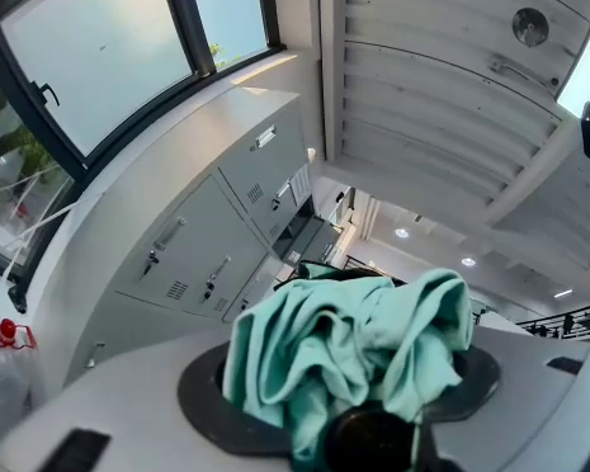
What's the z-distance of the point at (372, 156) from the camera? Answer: Estimated at 193.0 cm.
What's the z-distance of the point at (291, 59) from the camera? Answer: Estimated at 100.5 cm.
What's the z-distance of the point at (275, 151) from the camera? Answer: Estimated at 74.8 cm.
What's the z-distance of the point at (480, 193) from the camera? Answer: Estimated at 134.5 cm.
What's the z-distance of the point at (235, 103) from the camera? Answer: Estimated at 72.1 cm.
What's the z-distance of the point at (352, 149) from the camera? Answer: Estimated at 202.5 cm.
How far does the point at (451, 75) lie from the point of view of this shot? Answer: Close to 80.4 cm.
